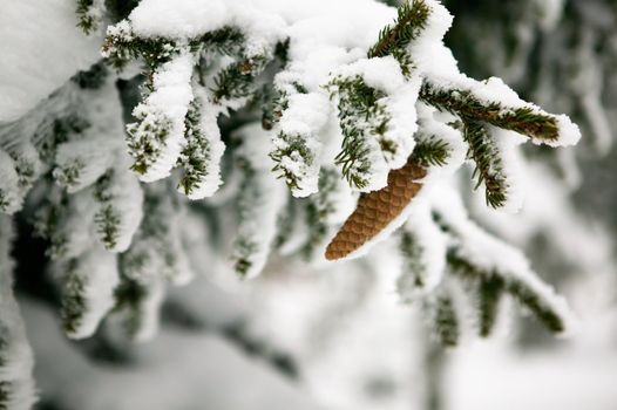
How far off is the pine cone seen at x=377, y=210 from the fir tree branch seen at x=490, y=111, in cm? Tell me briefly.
approx 12.4 centimeters
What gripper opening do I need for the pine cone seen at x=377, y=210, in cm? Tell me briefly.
Approximately 3.1 centimeters.
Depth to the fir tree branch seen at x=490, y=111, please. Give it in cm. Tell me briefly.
Depth: 57.3 centimeters.
